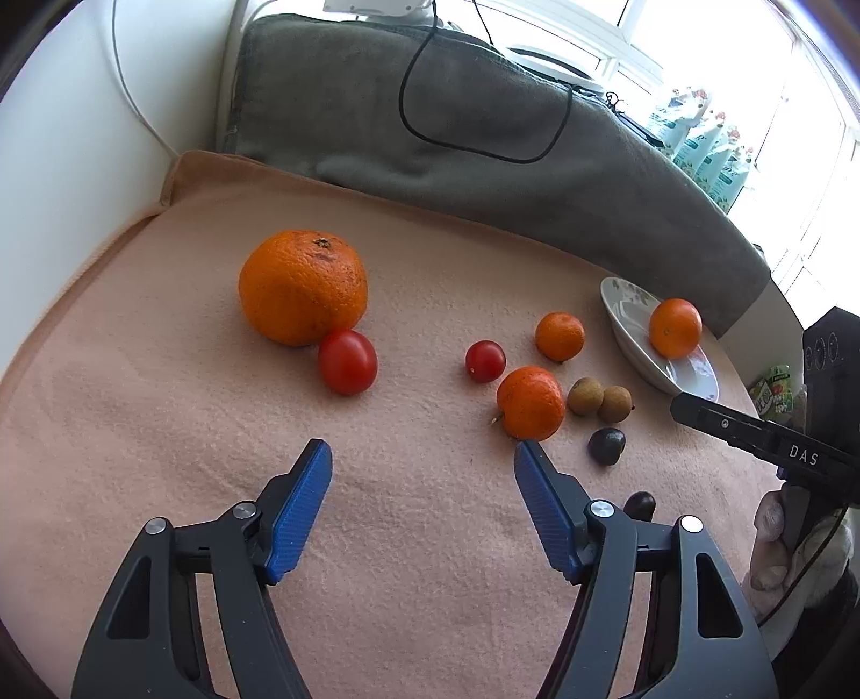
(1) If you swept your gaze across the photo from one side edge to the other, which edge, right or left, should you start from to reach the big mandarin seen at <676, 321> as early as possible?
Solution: Right
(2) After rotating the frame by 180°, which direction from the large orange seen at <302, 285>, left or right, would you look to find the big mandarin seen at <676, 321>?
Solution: Left
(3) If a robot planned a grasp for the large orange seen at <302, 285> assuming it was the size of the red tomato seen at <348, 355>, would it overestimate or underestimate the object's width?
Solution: Underestimate
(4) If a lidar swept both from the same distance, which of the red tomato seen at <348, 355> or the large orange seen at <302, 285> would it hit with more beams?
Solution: The large orange
